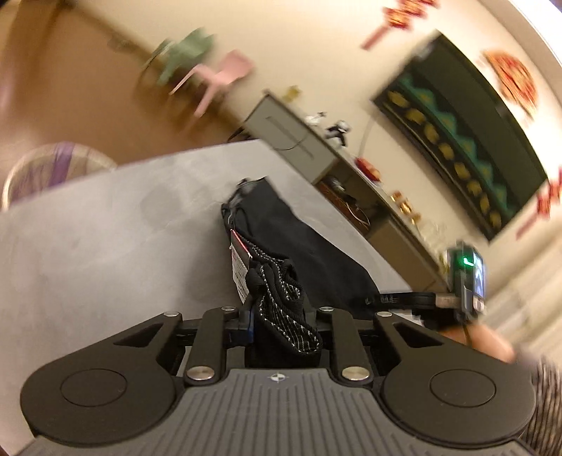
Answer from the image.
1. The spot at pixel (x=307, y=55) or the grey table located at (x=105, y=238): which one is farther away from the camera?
the spot at pixel (x=307, y=55)
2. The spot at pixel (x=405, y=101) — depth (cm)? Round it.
150 centimeters
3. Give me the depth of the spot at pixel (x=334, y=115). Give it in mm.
1810 millimeters
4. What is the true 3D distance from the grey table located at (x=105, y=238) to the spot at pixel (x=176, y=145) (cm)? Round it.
137 centimeters
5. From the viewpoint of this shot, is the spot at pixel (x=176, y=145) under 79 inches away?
yes
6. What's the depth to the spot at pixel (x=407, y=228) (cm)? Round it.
162 centimeters
